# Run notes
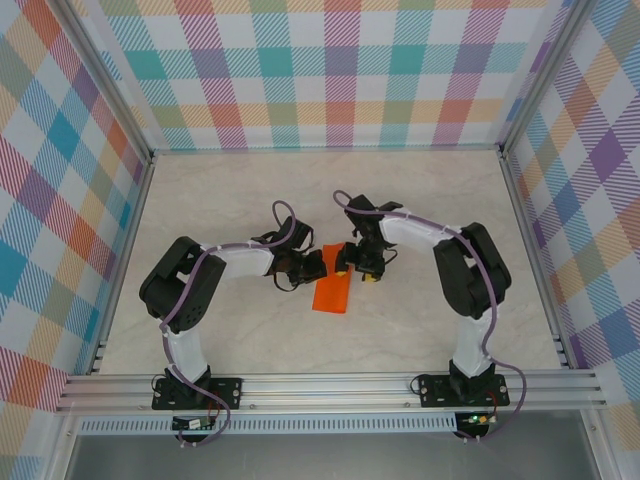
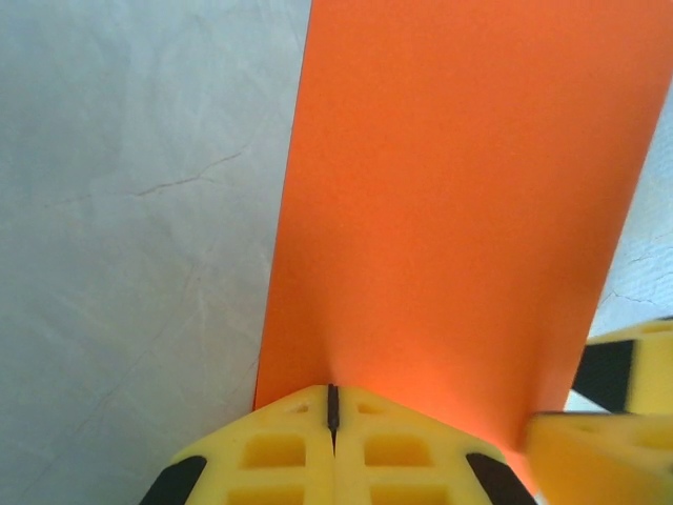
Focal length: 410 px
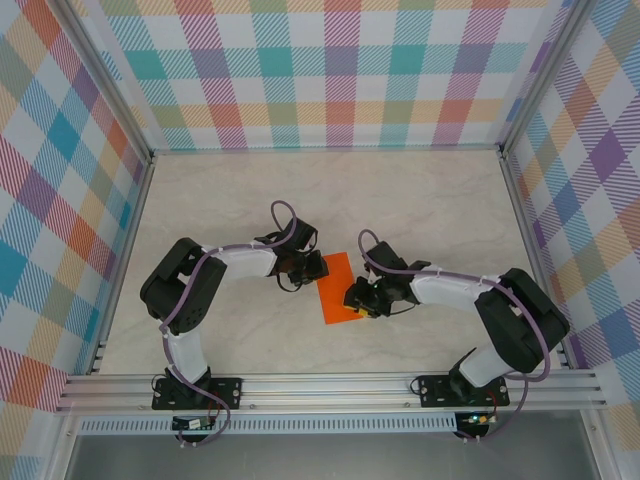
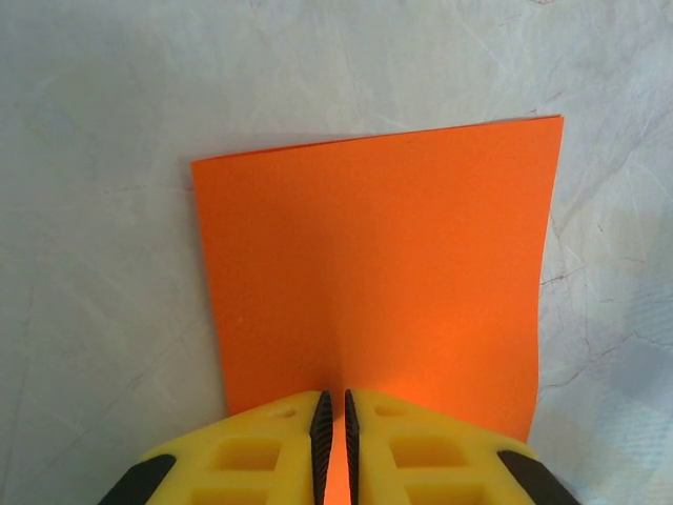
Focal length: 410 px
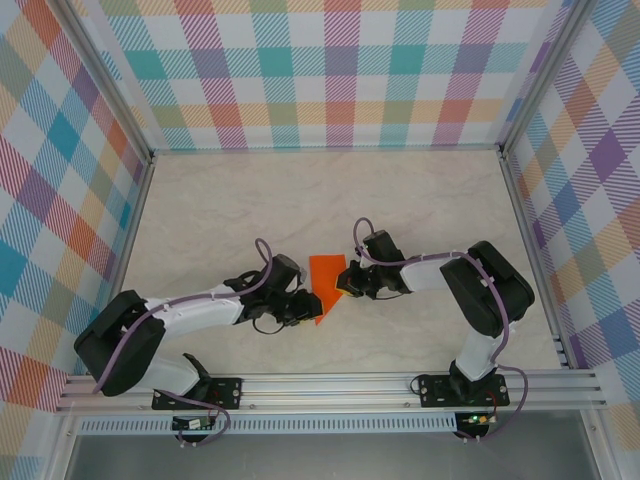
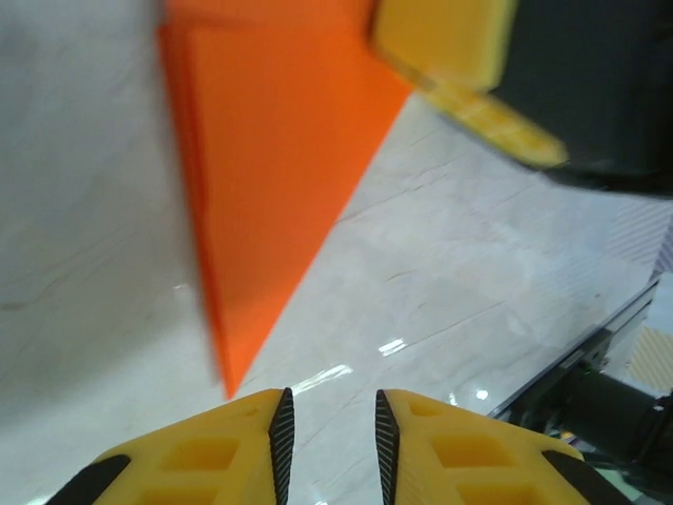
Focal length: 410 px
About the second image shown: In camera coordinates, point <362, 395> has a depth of 8.4 cm.
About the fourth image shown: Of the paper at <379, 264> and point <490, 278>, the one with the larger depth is point <490, 278>.
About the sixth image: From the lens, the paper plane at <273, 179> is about 10.9 cm away.
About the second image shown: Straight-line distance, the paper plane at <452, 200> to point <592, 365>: 9.6 cm.
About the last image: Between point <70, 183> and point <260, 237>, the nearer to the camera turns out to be point <70, 183>.
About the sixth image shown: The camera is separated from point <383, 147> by 13.7 cm.
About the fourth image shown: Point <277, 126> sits 6.8 cm from the camera.
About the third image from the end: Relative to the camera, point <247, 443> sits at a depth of 7.1 cm.
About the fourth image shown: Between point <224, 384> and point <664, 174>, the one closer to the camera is point <224, 384>.
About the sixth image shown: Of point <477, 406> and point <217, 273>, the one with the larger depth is point <477, 406>.
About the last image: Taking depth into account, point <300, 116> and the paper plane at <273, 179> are 1.8 cm apart.
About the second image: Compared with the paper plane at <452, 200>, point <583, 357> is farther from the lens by 5.1 cm.
